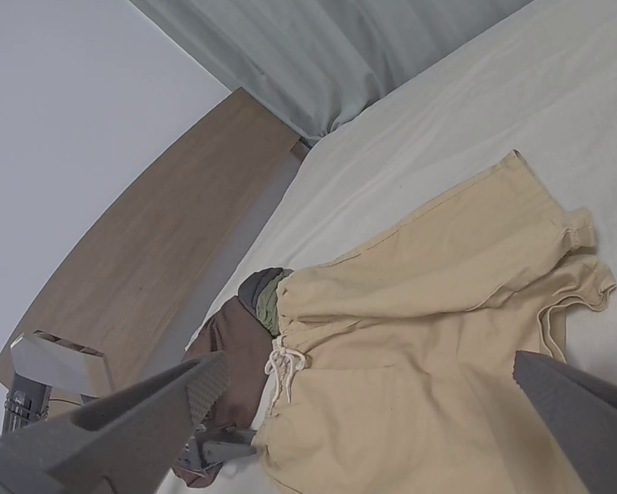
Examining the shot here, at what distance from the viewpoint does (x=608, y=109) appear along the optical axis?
0.766 feet

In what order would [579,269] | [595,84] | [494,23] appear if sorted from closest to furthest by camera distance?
[579,269], [595,84], [494,23]

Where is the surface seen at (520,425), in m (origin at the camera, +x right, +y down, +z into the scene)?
(0.147, 0.138, 0.179)

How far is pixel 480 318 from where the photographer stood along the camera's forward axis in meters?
0.242

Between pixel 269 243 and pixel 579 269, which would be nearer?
pixel 579 269

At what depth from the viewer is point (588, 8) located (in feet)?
1.143

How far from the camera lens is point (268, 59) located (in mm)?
1233

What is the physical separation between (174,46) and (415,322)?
1.663 metres

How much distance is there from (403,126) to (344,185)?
8.76 inches

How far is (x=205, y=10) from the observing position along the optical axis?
1.118m

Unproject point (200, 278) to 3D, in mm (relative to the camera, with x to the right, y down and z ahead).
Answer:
(-385, 115, 1107)

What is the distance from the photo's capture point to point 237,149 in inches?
51.63

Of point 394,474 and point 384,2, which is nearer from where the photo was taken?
point 394,474

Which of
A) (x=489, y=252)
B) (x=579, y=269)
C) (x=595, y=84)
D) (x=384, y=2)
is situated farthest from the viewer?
(x=384, y=2)

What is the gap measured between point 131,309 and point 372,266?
2.796ft

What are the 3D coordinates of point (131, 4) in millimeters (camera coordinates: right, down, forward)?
(-970, -1165, 1203)

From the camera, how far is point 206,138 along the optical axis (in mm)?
1248

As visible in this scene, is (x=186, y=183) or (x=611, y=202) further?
(x=186, y=183)

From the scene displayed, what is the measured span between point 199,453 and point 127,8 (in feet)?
5.972

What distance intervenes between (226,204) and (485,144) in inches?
40.09

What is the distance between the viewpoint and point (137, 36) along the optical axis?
1.214 metres

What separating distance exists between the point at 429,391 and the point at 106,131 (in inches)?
53.93

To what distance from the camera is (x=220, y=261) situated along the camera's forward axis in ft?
3.843
